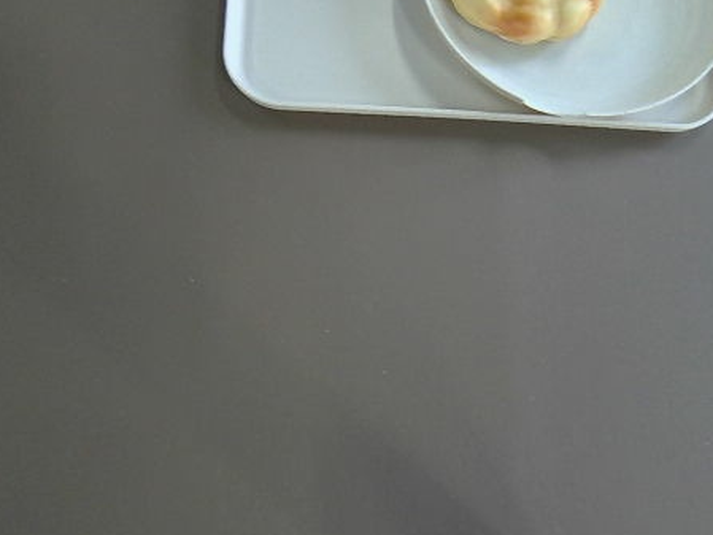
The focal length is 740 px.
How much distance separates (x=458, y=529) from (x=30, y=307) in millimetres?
277

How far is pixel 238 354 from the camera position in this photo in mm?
431

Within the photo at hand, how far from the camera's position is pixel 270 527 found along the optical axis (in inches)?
16.27

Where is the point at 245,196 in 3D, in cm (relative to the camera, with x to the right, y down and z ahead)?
(-6.7, -4.3, 45.0)

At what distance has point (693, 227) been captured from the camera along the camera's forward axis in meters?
0.44

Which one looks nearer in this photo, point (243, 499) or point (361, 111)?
point (243, 499)

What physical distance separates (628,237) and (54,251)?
0.34 m

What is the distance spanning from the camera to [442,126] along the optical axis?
0.46 metres

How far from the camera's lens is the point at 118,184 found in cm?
45.0

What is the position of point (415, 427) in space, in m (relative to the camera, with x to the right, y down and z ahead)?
(0.034, 0.092, 0.423)

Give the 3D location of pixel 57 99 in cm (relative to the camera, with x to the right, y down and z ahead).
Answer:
(-18.3, -10.3, 46.0)

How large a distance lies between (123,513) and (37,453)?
2.30 inches

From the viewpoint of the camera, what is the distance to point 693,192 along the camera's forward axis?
0.45 meters

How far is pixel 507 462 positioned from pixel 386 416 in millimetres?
74

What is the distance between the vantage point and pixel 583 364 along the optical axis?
0.43m

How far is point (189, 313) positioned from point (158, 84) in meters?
0.14

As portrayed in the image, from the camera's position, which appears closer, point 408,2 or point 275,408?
point 275,408

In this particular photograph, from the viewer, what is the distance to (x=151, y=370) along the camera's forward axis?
1.404ft

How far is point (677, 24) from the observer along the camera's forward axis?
0.47m

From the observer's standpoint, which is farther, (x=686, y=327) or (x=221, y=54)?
(x=221, y=54)
